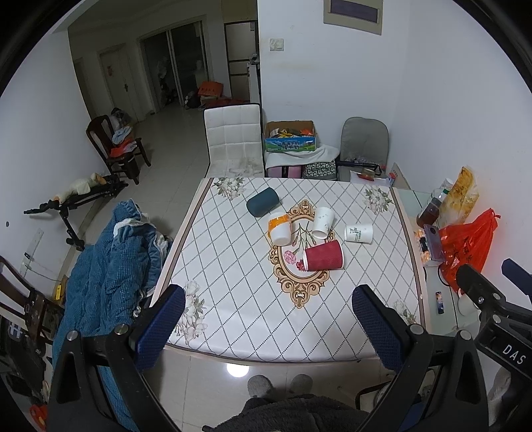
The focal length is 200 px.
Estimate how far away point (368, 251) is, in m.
0.629
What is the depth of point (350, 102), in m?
1.160
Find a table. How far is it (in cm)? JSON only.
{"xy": [232, 319], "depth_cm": 51.3}
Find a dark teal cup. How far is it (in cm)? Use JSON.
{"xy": [262, 201], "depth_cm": 71.1}
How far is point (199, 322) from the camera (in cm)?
50.3
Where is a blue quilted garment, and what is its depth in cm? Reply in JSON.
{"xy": [106, 266], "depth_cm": 89.3}
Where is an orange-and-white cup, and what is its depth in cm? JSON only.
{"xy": [280, 228], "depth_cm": 62.4}
